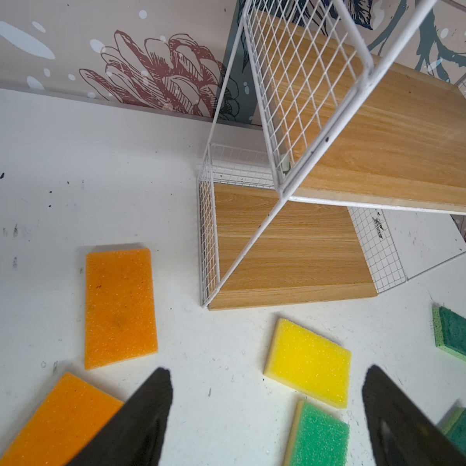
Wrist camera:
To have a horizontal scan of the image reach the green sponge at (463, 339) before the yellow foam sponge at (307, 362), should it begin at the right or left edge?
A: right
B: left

A

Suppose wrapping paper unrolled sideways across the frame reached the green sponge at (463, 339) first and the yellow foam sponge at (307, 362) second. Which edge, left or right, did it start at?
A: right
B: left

A

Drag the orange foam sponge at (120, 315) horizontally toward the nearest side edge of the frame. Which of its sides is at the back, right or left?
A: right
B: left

A

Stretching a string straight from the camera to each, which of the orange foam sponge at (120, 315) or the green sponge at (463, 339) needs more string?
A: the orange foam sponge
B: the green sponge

B

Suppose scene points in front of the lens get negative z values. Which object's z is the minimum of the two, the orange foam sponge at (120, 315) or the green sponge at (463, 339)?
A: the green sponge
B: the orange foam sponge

A

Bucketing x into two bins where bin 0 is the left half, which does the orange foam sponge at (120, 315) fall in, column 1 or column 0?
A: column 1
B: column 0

B

